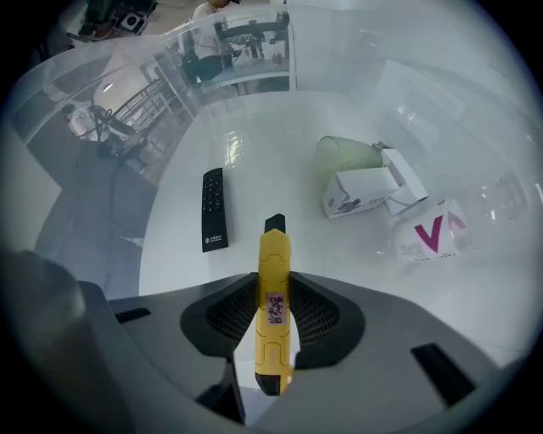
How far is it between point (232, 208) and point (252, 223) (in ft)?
0.149

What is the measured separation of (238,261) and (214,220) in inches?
2.86

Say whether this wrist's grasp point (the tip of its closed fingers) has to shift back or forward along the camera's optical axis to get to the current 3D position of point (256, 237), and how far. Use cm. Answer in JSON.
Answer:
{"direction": "forward", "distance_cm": 8.2}

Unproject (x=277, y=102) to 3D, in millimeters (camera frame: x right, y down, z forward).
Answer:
(17, -341, 315)

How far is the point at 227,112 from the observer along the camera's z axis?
0.336 meters

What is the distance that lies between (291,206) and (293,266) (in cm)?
9.0

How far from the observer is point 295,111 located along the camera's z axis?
0.943 ft

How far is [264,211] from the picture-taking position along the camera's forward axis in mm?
202

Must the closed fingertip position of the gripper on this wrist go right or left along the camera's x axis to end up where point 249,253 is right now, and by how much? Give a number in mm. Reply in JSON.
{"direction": "left", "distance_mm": 26}

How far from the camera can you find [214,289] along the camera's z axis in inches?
2.90

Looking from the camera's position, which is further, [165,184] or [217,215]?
[165,184]

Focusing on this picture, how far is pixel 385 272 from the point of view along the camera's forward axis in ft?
0.471

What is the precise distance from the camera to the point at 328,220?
18.2 centimetres

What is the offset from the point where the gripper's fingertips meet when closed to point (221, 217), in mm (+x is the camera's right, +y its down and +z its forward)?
(-70, -49, 83)

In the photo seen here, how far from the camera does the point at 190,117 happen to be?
362mm

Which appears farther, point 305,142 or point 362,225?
point 305,142

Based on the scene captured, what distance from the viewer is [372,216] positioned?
0.570 ft

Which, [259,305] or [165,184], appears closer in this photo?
[259,305]

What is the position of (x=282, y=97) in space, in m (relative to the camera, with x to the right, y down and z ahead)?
(0.035, -0.378, 0.326)

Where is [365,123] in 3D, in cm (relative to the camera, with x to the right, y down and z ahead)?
(24.0, -23.7, 24.5)

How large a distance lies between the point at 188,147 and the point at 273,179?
28.5 cm

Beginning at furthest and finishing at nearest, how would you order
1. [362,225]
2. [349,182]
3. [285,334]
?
[362,225], [349,182], [285,334]

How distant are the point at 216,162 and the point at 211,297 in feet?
0.881

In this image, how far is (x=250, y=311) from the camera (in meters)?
0.095

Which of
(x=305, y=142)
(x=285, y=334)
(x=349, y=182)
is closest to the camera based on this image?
(x=285, y=334)

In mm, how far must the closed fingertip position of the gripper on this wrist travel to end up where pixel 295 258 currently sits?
76

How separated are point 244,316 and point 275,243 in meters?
0.067
